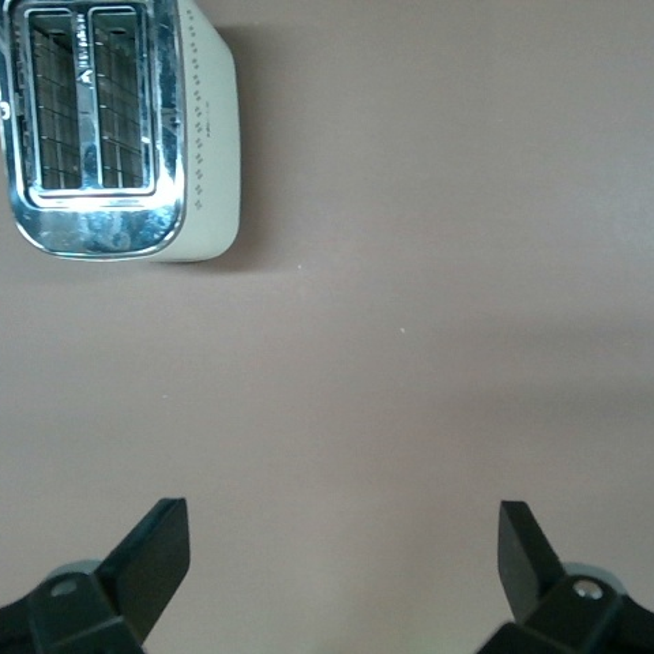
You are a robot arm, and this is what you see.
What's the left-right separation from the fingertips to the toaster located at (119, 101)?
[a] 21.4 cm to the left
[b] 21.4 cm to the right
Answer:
a
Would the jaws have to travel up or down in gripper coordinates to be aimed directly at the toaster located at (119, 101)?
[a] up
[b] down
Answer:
a
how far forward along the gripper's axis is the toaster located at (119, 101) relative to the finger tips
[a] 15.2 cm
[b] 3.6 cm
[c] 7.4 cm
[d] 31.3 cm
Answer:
d
